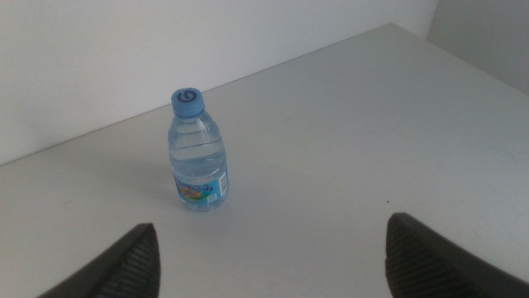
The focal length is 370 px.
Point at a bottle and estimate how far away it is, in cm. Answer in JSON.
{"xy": [197, 153], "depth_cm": 39.6}
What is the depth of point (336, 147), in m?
0.557
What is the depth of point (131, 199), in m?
0.491
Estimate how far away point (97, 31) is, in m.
0.493
